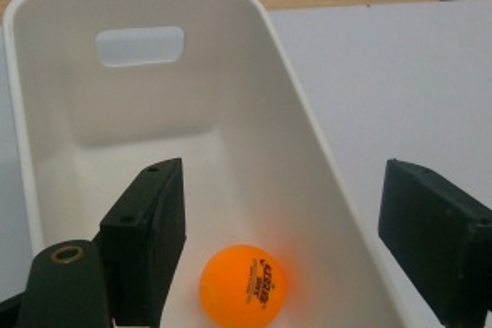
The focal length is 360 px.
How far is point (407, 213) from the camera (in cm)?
9.2
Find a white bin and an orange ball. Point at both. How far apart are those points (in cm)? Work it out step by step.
White bin: at (209, 107), depth ≈ 21.5 cm
Orange ball: at (242, 282), depth ≈ 16.6 cm
Difference in the image plane ≈ 9.2 cm
Depth difference = 21.5 − 16.6 = 4.9 cm
Total distance = √(difference in the image plane² + depth difference²) = √(9.2² + 4.9²) = 10.4 cm
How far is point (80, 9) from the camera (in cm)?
14.5
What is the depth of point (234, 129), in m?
0.211
